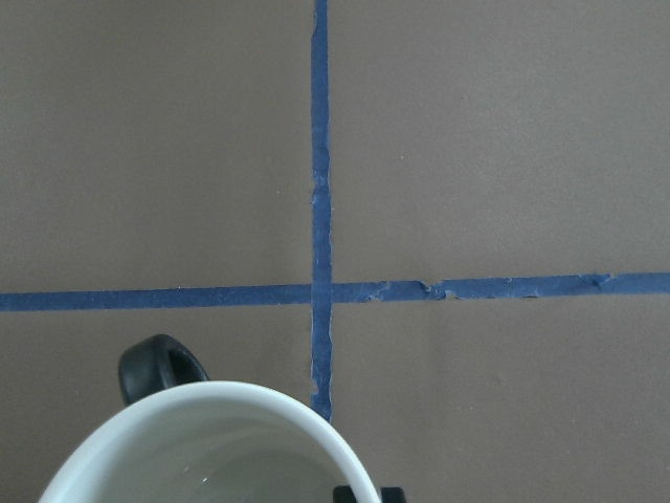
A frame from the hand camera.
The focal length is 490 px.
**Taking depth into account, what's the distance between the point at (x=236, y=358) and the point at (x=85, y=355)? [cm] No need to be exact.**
8cm

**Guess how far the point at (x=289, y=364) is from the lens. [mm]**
229mm

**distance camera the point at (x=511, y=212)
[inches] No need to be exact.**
9in

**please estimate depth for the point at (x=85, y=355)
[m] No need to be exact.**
0.24m

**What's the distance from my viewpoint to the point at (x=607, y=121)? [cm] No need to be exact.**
25cm

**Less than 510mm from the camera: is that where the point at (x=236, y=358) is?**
yep

